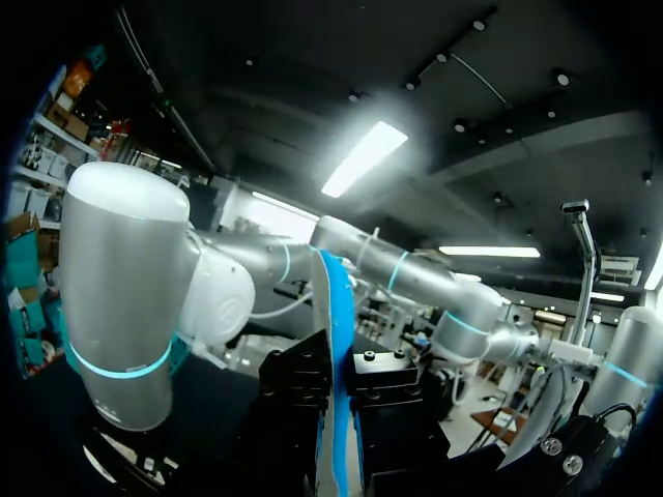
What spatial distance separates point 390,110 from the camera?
1995mm

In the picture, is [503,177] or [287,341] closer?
[287,341]

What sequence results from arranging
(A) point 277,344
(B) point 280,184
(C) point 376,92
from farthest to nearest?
(B) point 280,184 > (C) point 376,92 > (A) point 277,344

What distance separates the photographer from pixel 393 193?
11.348 ft

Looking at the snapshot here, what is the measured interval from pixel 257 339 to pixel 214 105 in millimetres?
3578

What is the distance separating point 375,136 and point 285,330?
5.990 feet

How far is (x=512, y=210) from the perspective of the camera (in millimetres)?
2548

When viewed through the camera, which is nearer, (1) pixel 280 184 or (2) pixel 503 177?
(2) pixel 503 177

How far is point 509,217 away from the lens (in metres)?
2.747

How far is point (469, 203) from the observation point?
9.622ft

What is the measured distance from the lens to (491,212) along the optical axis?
2.899 m

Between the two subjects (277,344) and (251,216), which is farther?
(251,216)

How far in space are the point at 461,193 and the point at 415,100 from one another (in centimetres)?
165.7

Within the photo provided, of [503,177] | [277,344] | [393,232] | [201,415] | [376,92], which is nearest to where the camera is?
[201,415]

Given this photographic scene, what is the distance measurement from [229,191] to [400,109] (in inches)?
159.62

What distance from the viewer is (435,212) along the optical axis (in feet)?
11.985

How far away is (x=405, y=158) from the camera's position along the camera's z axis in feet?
8.742

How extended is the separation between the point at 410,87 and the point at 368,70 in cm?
44.8

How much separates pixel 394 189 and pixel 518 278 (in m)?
4.028

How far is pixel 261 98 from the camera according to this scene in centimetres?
231.4

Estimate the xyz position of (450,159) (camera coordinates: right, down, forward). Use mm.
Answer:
(1322, -1103, 2154)

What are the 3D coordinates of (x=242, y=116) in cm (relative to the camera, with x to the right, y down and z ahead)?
(-151.7, -221.4, 277.5)

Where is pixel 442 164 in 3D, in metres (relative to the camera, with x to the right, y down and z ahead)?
(1.279, -1.090, 2.276)
